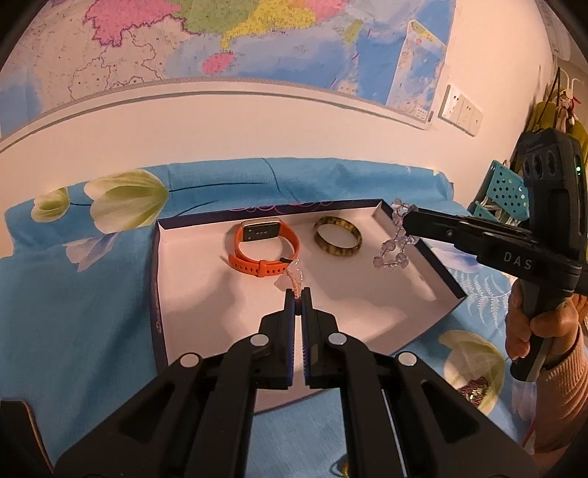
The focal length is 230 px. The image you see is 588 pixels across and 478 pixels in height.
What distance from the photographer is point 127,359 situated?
11.9 cm

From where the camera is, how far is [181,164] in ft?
0.839

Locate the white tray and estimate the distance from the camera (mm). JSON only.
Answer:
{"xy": [191, 294], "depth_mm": 178}

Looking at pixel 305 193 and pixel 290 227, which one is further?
pixel 305 193

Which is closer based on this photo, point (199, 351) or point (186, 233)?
point (199, 351)

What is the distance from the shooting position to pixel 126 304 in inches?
5.95

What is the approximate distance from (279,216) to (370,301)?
0.136 metres

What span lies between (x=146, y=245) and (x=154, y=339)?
121mm

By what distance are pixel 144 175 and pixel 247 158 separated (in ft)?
0.468

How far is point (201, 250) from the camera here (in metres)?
0.214

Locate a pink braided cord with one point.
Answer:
(295,285)

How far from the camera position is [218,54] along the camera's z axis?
18.5cm

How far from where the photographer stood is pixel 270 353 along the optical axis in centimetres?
7.6

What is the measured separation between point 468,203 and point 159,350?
110.1 centimetres

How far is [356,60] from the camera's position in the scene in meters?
0.248

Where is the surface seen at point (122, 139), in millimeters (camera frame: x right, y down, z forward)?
(-214, -122, 199)

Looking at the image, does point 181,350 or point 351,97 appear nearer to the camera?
point 181,350

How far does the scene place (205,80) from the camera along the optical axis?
7.99 inches

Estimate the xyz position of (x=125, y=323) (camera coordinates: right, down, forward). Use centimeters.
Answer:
(-14.2, 7.2, 13.9)
